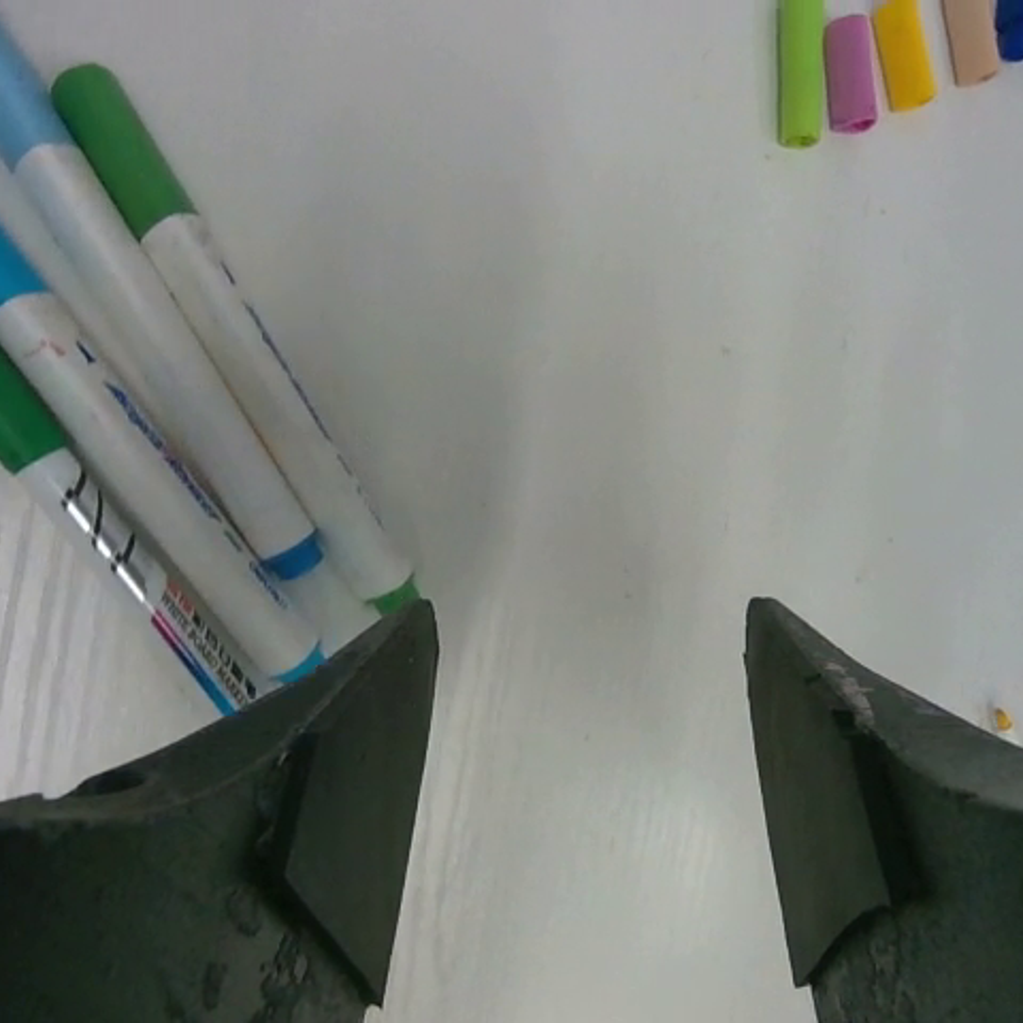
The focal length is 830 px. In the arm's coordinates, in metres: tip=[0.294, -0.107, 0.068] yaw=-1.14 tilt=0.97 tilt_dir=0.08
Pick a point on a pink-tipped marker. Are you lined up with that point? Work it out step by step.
Pink-tipped marker: at (851, 86)
Going straight down, the gripper lands at: (483, 591)
Offset right in the image: about 0.108 m
Offset up in the image: about 0.142 m
Image right, in the arm's axes = (cos(yaw), sin(yaw)) = (cos(-1.14), sin(-1.14)) = (0.418, -0.909)
Image up, in the arm's axes = (-sin(yaw), cos(yaw)) = (0.909, 0.418)
Move = offset right * image right + offset up * image up = 0.108 * (0.418, -0.909) + 0.142 * (0.909, 0.418) = (0.174, -0.039) m
Target = tip + move = (0.294, -0.107) + (0.174, -0.039) = (0.468, -0.146) m
Distance to move = sqrt(0.174^2 + (-0.039)^2) = 0.178 m
Lined up (within 0.02 m)? 0.178 >= 0.02, so no
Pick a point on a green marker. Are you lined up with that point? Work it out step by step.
Green marker: at (92, 105)
Going straight down, the gripper lands at: (483, 591)
Offset right in the image: about -0.081 m
Offset up in the image: about 0.095 m
Image right, in the arm's axes = (cos(yaw), sin(yaw)) = (cos(-1.14), sin(-1.14)) = (0.418, -0.909)
Image up, in the arm's axes = (-sin(yaw), cos(yaw)) = (0.909, 0.418)
Move = offset right * image right + offset up * image up = -0.081 * (0.418, -0.909) + 0.095 * (0.909, 0.418) = (0.052, 0.113) m
Target = tip + move = (0.294, -0.107) + (0.052, 0.113) = (0.346, 0.006) m
Distance to move = sqrt(0.052^2 + 0.113^2) = 0.124 m
Lined up (within 0.02 m)? 0.124 >= 0.02, so no
